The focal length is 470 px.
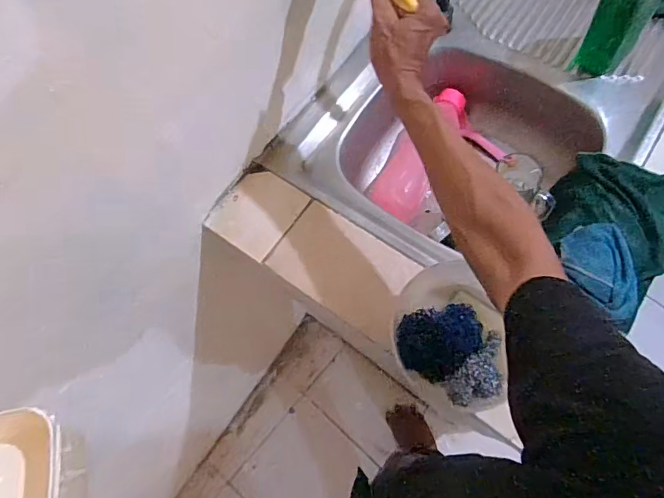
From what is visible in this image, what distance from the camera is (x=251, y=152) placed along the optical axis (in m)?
0.712

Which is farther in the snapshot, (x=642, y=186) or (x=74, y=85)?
(x=642, y=186)

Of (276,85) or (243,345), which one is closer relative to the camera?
(276,85)

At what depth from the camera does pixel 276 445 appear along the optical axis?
1.340 meters

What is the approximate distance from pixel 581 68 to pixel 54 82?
69.9 cm

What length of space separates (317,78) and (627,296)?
1.779 ft

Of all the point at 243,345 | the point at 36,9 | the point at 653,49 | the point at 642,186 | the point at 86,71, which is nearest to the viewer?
the point at 36,9

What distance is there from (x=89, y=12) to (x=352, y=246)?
0.408 metres

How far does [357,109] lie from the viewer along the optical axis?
744 mm

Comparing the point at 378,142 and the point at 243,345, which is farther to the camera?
the point at 243,345

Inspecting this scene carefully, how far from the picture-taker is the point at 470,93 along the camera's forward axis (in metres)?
0.825

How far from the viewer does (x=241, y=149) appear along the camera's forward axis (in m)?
0.678

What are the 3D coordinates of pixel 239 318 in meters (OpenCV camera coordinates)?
(-0.254, 0.189, 1.375)

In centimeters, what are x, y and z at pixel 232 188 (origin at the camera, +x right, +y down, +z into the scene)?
(-14.7, -9.4, 72.0)

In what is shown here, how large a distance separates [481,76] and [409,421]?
0.915 m

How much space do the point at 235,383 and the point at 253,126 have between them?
0.890m

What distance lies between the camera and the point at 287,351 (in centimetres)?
138.6

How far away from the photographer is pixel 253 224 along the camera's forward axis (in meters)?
0.698

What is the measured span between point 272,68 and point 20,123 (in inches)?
12.62

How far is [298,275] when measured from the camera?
2.184 feet

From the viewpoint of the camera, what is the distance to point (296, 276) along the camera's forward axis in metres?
0.666

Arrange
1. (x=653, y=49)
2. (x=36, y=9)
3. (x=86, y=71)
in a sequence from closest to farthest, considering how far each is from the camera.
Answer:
(x=36, y=9)
(x=86, y=71)
(x=653, y=49)

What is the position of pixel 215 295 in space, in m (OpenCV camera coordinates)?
(-0.317, 0.123, 1.355)
